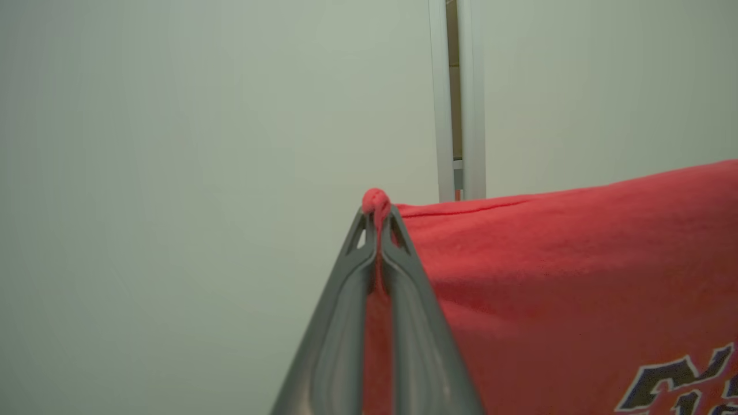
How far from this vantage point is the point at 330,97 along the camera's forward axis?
1.499 feet

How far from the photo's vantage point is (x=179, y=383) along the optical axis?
19.32 inches

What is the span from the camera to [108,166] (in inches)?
17.28

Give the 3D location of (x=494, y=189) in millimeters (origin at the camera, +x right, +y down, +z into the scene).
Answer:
(221, -13, 490)

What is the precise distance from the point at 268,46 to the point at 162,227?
0.343 metres

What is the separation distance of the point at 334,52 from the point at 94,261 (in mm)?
534

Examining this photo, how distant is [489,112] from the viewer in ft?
1.567

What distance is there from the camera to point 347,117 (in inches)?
18.24

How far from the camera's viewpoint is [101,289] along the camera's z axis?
0.460m

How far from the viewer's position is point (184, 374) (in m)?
0.490

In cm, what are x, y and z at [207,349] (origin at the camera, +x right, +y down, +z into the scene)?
(-28.8, 27.1, 48.8)

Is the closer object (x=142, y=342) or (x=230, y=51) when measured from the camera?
(x=230, y=51)

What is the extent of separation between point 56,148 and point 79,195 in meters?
0.082

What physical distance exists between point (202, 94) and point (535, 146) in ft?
1.846

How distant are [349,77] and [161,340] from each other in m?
0.561

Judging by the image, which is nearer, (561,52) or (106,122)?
(106,122)

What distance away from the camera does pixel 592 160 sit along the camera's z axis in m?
0.499

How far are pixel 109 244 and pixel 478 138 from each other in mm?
650

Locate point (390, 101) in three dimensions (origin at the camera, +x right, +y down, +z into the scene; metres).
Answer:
(0.036, -0.161, 0.466)

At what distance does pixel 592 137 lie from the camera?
1.623 ft

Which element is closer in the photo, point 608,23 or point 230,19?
point 230,19
